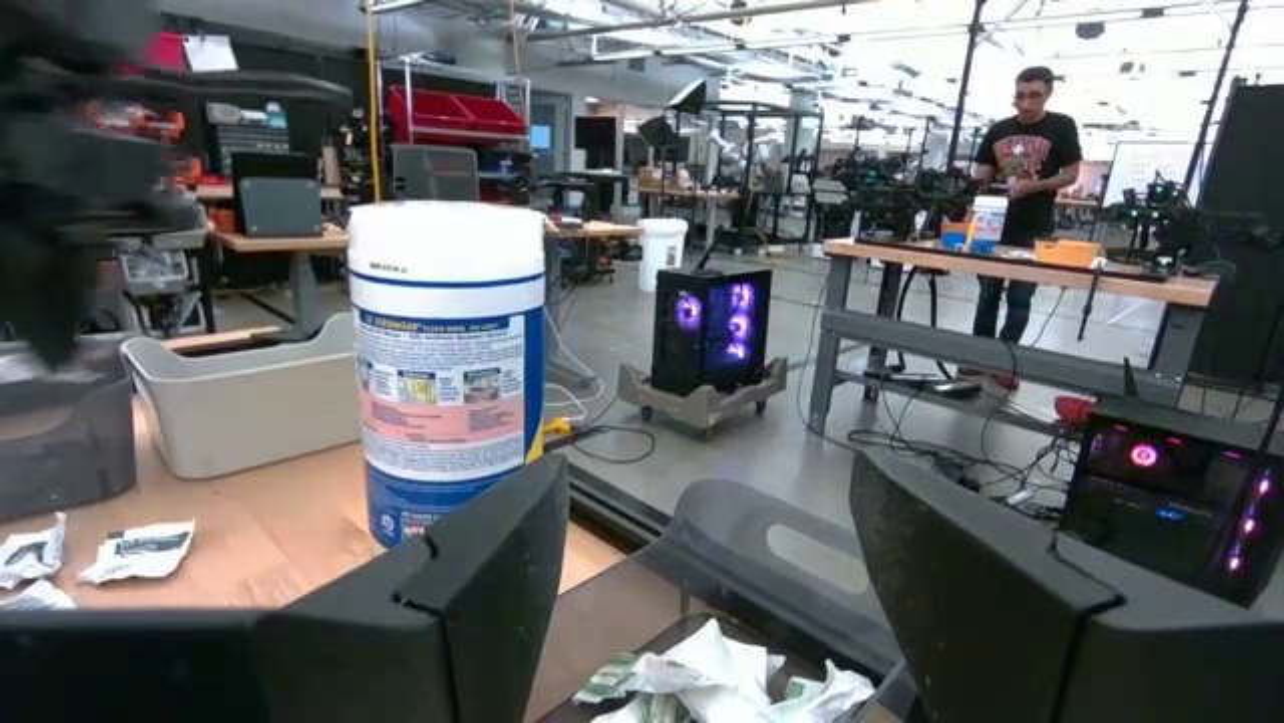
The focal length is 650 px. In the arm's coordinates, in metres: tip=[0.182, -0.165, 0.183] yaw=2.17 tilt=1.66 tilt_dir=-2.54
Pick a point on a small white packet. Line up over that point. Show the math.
Small white packet: pixel (145, 551)
Where the gripper would land: below the picture
Offset right in the picture ~ -0.310 m
Offset up in the picture ~ 0.254 m
Picture right, in the arm's axes = (cos(yaw), sin(yaw)) = (cos(2.17), sin(2.17)) = (-0.564, 0.826)
Picture up, in the arm's axes = (-sin(yaw), cos(yaw)) = (-0.826, -0.564)
Move = offset right * picture right + offset up * picture up = -0.310 * (-0.564, 0.826) + 0.254 * (-0.826, -0.564) = (-0.035, -0.399) m
New position = tip + move = (0.182, -0.165) + (-0.035, -0.399) = (0.147, -0.564) m
Distance to move = sqrt((-0.035)**2 + (-0.399)**2) = 0.401 m
Lined up already (within 0.02 m)? 0.401 >= 0.02, so no
